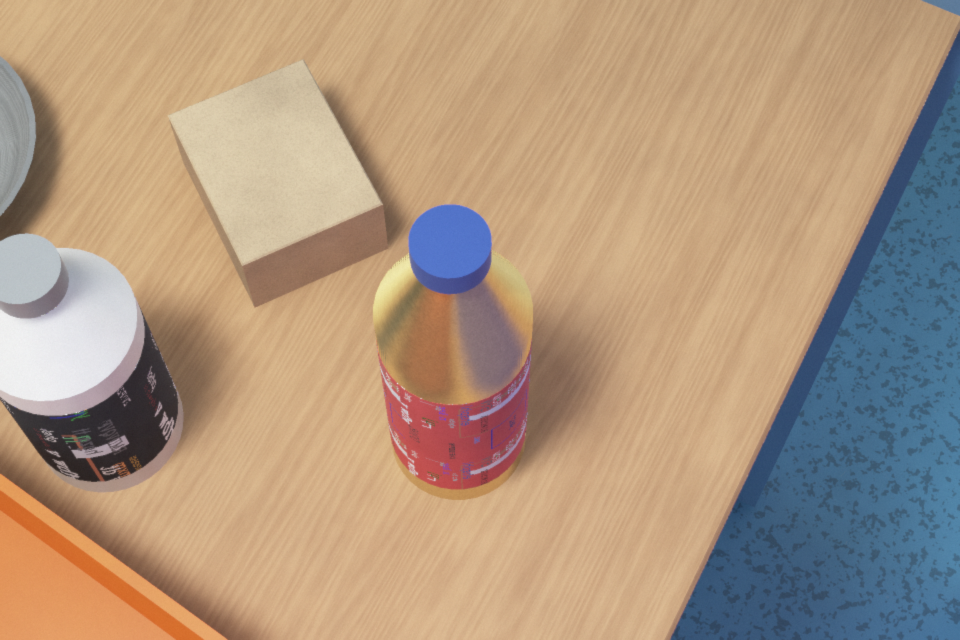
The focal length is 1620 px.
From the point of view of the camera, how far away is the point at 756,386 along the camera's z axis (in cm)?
76.9

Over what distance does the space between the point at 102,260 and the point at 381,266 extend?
6.54 inches

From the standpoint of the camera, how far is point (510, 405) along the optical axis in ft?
2.19

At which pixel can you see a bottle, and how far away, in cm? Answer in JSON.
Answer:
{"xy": [83, 367], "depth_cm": 64.3}

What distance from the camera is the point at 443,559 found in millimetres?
734

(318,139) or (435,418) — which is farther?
(318,139)

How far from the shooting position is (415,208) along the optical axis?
81.0 cm

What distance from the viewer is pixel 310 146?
772 mm

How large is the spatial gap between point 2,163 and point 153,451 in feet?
0.60

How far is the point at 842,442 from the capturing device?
1.61m

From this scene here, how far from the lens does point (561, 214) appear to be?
80.8 cm

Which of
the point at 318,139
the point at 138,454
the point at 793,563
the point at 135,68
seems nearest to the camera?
the point at 138,454

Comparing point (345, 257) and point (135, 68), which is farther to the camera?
point (135, 68)

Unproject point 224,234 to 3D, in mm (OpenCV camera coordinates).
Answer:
(-121, -40, 765)

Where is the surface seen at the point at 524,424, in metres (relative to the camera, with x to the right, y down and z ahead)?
(0.020, 0.046, 0.719)

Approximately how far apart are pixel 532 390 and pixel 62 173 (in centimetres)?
26.4

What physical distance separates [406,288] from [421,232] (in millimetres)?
32

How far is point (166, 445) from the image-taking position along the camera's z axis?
743 millimetres
